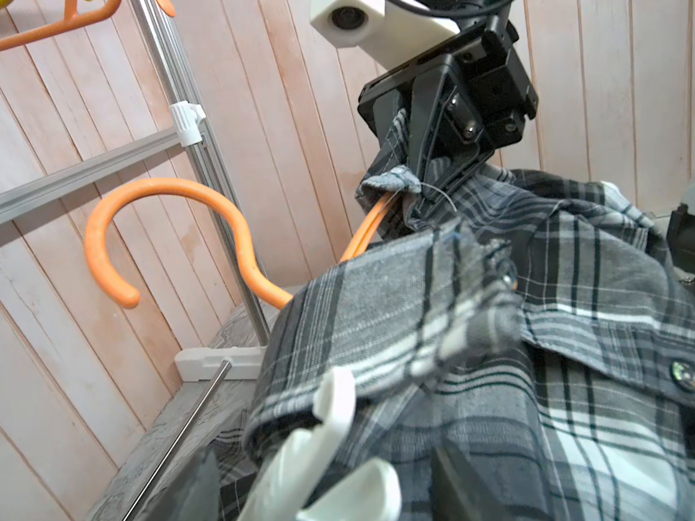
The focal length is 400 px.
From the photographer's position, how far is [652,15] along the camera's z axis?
0.612 m

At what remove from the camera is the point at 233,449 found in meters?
0.496

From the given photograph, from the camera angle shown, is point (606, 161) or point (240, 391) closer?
point (240, 391)

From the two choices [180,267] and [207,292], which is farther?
[207,292]

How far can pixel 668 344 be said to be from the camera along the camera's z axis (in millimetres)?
181

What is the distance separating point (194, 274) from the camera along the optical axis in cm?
76.1

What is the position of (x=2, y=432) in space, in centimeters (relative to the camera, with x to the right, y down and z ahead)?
(-39.1, 18.1, 44.4)

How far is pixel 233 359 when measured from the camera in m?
0.641

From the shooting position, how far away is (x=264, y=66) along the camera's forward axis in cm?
73.1

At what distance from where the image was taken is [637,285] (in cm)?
18.8

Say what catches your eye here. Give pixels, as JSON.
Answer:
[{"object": "white plastic clothespin", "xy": [282, 487]}]

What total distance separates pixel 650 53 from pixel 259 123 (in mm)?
666

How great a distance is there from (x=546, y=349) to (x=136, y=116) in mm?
723

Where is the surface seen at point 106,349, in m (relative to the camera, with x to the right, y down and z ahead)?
(-0.352, 0.120, 0.573)

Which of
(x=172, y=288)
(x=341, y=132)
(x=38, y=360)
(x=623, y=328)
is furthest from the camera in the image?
(x=341, y=132)

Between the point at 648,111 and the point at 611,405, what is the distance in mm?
684

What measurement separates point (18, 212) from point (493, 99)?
0.523m

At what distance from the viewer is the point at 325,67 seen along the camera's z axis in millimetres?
715
